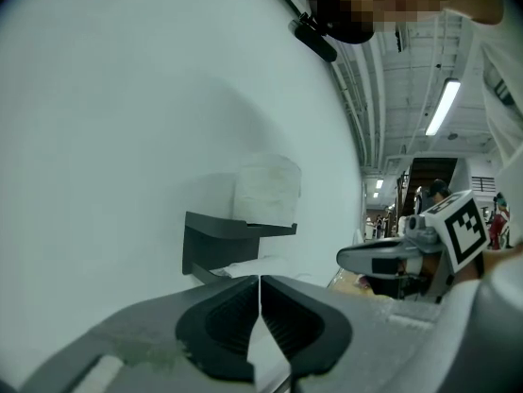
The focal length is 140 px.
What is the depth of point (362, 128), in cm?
192.6
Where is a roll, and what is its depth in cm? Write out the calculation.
Position in the image: (267, 190)
Edges: (263, 225), (270, 154)
Apparent span = sqrt((270 - 263)^2 + (225 - 154)^2) = 71 px
True span ≈ 9.9 cm
Depth = focal length * true span / apparent span = 140 * 9.9 / 71 = 19.5 cm
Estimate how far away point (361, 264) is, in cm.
14.7
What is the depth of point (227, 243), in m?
0.25
